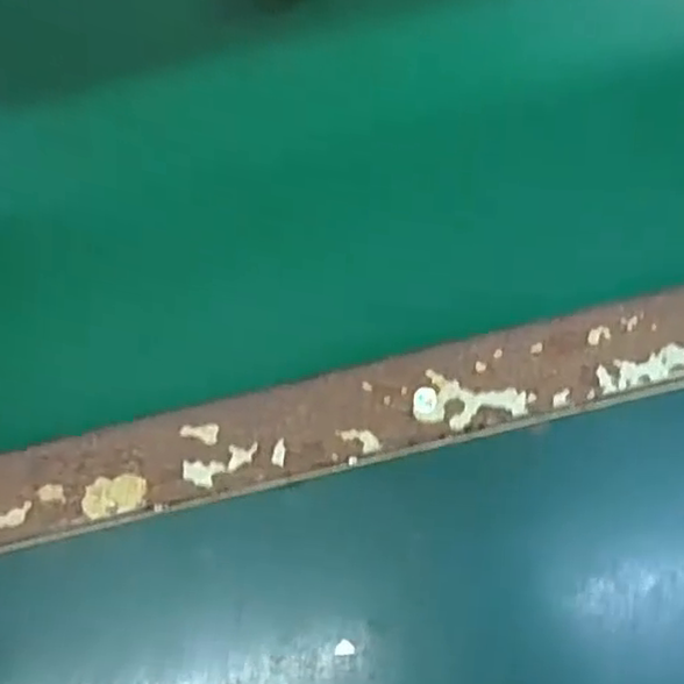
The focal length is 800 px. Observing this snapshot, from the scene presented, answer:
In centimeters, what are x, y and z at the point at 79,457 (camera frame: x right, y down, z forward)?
(-11.4, 5.6, 37.6)

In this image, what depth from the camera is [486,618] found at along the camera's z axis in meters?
0.61

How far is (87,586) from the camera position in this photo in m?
0.59

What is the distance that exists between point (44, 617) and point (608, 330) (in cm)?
43.9

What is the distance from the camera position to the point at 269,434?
0.36 meters

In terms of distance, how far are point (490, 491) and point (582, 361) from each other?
295mm

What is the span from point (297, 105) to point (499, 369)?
0.19 metres

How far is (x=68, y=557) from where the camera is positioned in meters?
0.58

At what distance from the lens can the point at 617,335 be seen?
13.38 inches

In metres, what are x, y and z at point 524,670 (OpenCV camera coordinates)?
(0.147, 0.266, 0.595)

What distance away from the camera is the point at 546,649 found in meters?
0.59

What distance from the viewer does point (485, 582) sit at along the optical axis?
61.8 centimetres

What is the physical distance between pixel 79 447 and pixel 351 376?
0.13m

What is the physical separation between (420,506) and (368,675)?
0.14 metres

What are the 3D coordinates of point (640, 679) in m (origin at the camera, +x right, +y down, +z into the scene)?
(0.227, 0.258, 0.549)

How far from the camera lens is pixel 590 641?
574 millimetres

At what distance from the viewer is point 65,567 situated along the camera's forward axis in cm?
58.0
